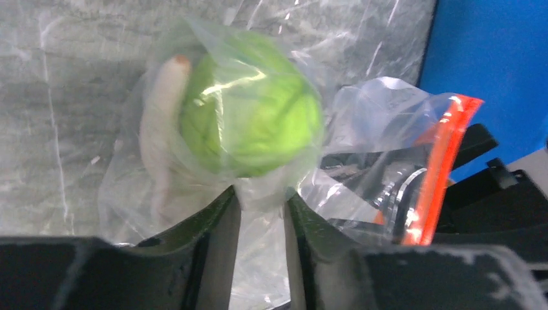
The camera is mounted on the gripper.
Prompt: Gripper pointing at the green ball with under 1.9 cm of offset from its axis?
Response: No.

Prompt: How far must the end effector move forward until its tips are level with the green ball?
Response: 1.4 cm.

